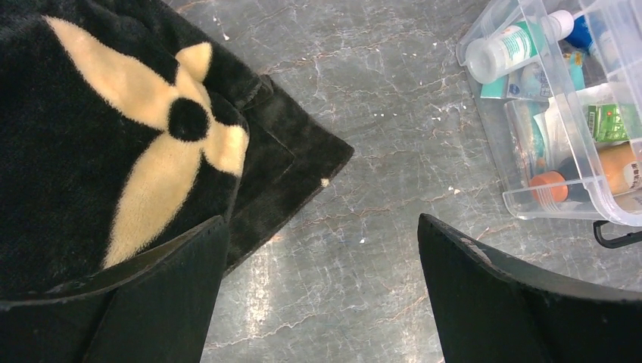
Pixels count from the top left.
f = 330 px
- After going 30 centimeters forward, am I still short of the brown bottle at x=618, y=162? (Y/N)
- N
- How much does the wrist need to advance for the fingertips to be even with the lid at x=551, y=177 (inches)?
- 4 inches ahead.
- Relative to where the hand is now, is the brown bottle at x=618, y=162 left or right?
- My answer: right.
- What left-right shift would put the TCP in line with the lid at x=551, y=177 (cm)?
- Around 21 centimeters right.
